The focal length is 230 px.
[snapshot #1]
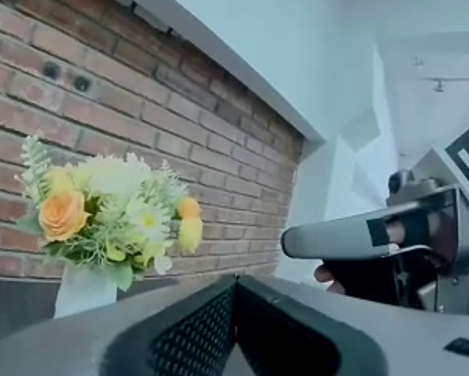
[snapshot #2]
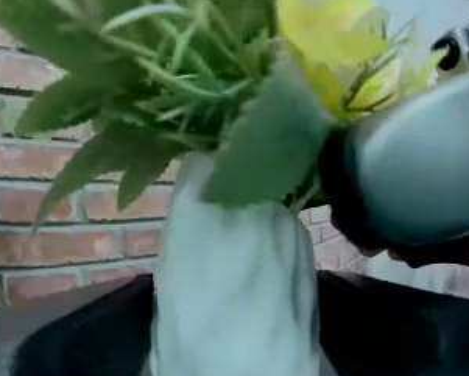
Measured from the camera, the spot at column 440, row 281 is 70.1 centimetres away.
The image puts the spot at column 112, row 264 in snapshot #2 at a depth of 33.7 centimetres.
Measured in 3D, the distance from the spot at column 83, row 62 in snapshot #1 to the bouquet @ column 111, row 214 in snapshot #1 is 44.6 centimetres.
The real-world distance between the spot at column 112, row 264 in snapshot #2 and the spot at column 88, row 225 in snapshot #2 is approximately 7.2 centimetres.
